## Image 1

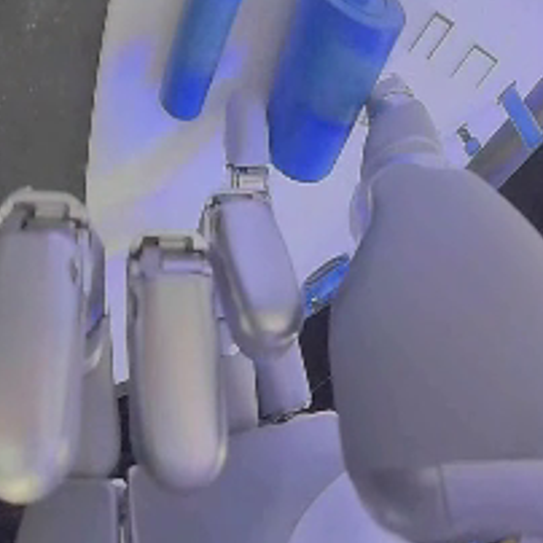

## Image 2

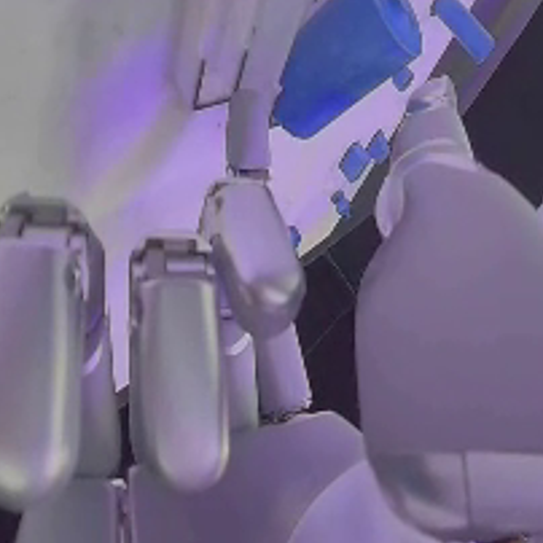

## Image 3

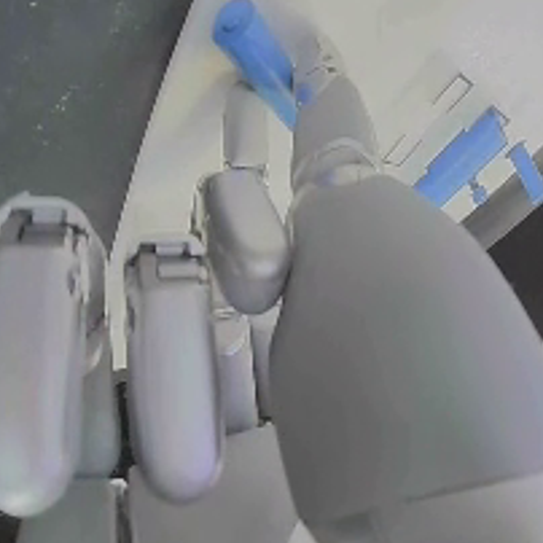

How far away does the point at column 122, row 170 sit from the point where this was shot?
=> about 14 centimeters
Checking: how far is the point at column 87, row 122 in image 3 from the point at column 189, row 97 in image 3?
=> about 4 centimeters
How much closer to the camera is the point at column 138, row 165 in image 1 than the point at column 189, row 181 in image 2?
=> 4 centimeters
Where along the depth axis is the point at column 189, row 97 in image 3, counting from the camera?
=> about 12 centimeters
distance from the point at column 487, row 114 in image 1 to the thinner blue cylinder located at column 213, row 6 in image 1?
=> about 28 centimeters
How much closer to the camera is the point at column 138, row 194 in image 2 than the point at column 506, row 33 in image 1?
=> 3 centimeters
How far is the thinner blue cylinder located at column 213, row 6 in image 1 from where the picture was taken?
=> about 8 centimeters
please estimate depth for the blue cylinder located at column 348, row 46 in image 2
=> about 11 centimeters
